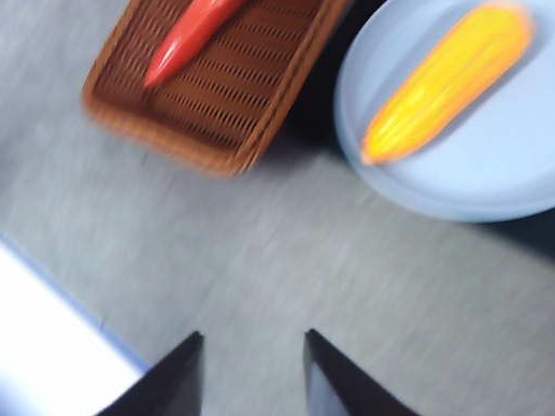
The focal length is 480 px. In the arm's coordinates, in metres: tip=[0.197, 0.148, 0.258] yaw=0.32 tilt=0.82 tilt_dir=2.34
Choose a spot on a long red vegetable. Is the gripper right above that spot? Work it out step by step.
Long red vegetable: at (195, 22)
Going straight down, the gripper lands at: (398, 385)
Error right in the image ≈ -0.136 m
Error up in the image ≈ 0.298 m
Image right, in the arm's axes = (cos(yaw), sin(yaw)) = (cos(0.32), sin(0.32)) = (0.949, 0.315)
Image up, in the arm's axes = (-sin(yaw), cos(yaw)) = (-0.315, 0.949)
Move = error right × image right + error up × image up = -0.136 × (0.949, 0.315) + 0.298 × (-0.315, 0.949) = (-0.223, 0.240) m
New position = tip + move = (0.197, 0.148) + (-0.223, 0.240) = (-0.026, 0.388) m
Distance to move = √((-0.223)² + 0.240²) = 0.328 m
Lined up (within 0.02 m)? 0.328 ≥ 0.02, so no
